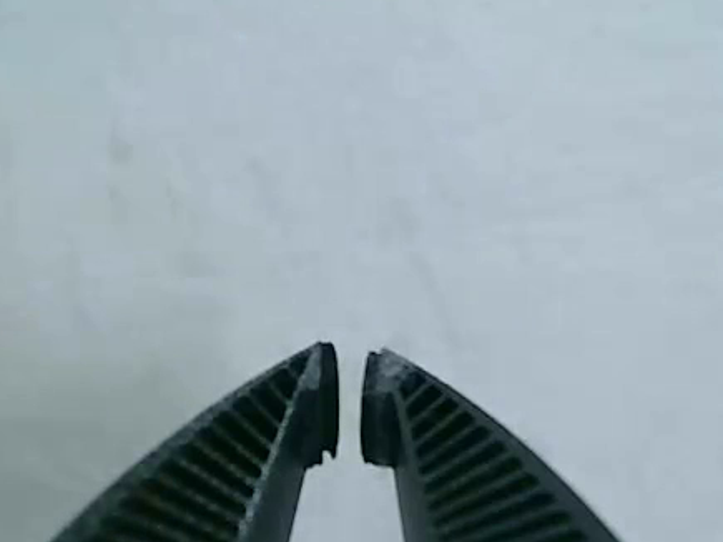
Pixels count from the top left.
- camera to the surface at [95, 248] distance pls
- 20.5 centimeters
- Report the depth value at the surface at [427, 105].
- 21.6 centimeters
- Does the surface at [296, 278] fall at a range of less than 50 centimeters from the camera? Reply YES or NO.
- YES
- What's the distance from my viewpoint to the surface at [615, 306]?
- 20.1 centimeters
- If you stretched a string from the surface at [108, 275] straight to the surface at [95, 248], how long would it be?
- 0.9 centimeters
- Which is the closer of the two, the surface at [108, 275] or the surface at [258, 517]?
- the surface at [258, 517]
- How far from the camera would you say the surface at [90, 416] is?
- 19.3 centimeters
